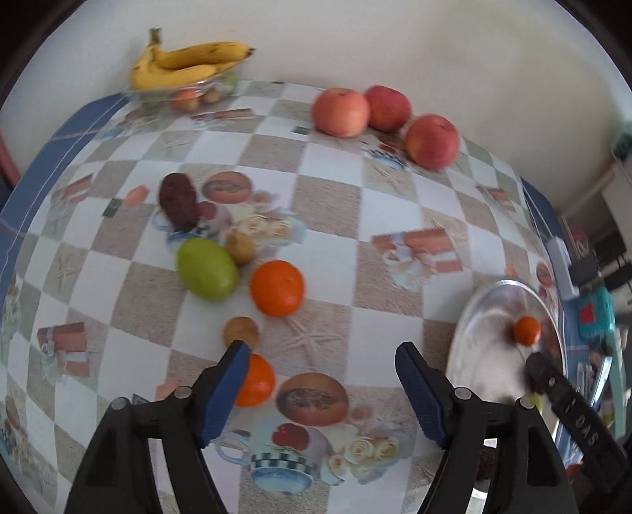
Prompt: How far is the spot at (414, 206) from the spot at (140, 232)?
(1) 16.0 inches
(2) 10.9 inches
Response: (2) 10.9 inches

Prompt: What is the distance between the spot at (242, 316) and the spot at (514, 250), measured point to point?
(1) 13.3 inches
(2) 41.0 inches
(3) 23.3 inches
Response: (1) 13.3 inches

Prompt: From the spot at (131, 283), how far is the spot at (489, 238)?
(1) 15.1 inches
(2) 22.1 inches
Response: (1) 15.1 inches

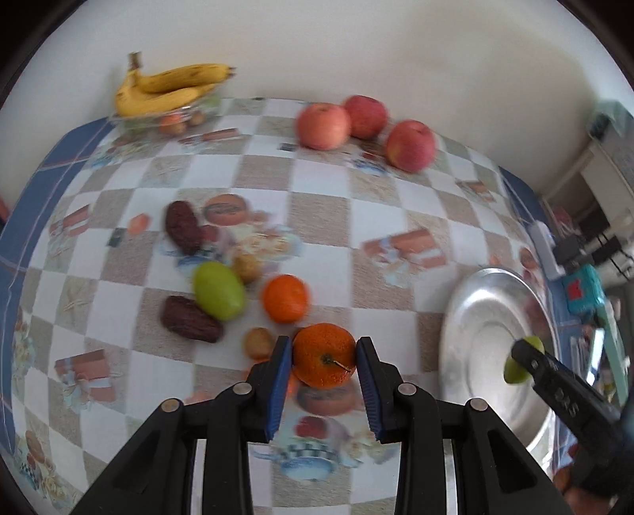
Prompt: How far is the spot at (450, 310) from the spot at (288, 435)?
(1) 3.4 inches
(2) 1.6 inches
(3) 0.8 inches
(4) 6.9 inches
Response: (4) 6.9 inches

Prompt: What is the distance between the spot at (340, 107) and the spot at (270, 156), measured point to point?
(1) 2.1 inches
(2) 4.5 inches
Response: (2) 4.5 inches

Prompt: From the spot at (473, 137), how far is the spot at (278, 142)?
(1) 16.3 inches
(2) 26.0 inches
Response: (1) 16.3 inches

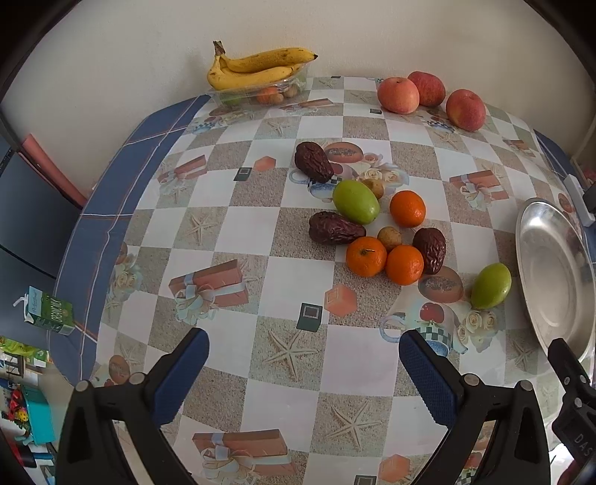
Prompt: How far is the spot at (199, 149) from the spot at (493, 320)?
(1) 38.2 inches
(2) 18.7 inches
Response: (2) 18.7 inches

Prompt: What is the distance between the spot at (178, 159) and the spot at (296, 335), measured point to point?
(1) 23.6 inches
(2) 7.7 inches
(3) 13.5 inches
(4) 41.3 inches
Response: (3) 13.5 inches

Prompt: From the spot at (314, 362), how far is the spot at (145, 199)?
(1) 29.0 inches
(2) 13.6 inches
(3) 61.9 inches
Response: (2) 13.6 inches

